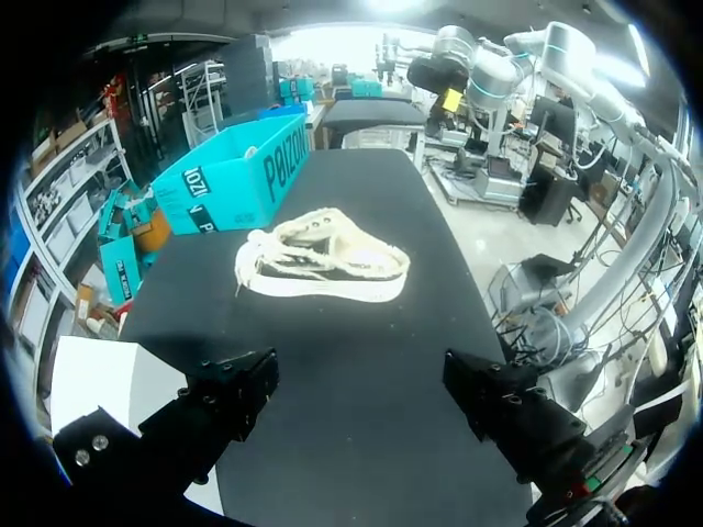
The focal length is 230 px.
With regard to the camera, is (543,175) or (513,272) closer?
(513,272)

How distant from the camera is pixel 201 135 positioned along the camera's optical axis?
244.0 centimetres

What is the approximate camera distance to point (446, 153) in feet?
7.765

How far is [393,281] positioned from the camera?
12.40 inches

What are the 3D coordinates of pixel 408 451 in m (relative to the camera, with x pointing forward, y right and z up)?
(0.195, 0.058, -0.206)

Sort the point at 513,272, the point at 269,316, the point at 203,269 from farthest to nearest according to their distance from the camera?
the point at 513,272
the point at 203,269
the point at 269,316

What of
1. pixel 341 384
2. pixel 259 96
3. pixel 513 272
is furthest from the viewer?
pixel 259 96

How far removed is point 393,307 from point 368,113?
1.483 meters

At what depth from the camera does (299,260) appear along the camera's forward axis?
28.2 cm

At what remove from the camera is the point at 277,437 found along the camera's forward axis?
0.675 feet

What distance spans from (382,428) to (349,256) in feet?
0.777

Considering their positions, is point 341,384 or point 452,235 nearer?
point 341,384

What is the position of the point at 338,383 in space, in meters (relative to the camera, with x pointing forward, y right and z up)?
(0.256, -0.021, -0.140)

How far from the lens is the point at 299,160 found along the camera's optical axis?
1.988ft

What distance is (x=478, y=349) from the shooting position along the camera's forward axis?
278 millimetres

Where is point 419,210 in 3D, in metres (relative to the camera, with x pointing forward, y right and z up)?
(0.493, 0.139, 0.128)

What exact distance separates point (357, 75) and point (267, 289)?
3573 mm

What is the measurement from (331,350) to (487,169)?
1887 millimetres

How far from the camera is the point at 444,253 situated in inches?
15.86

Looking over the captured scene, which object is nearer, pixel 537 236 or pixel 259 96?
pixel 259 96

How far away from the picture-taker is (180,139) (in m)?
2.230

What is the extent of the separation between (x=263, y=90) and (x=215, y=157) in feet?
2.884

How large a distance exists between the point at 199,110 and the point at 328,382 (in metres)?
3.851
